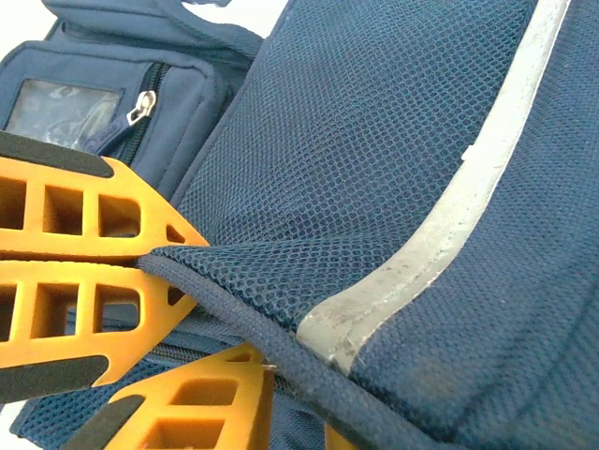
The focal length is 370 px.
- Say the depth of pixel (17,185). [cm]
- Roughly 7.7 cm.
- please estimate depth for pixel (96,349)
[cm]
- Roughly 7.6 cm.
- What is the distance between the camera and pixel (191,234) in cm?
- Roughly 10.1 cm.
- Let me know the depth of pixel (91,266). [cm]
- Roughly 8.0 cm.
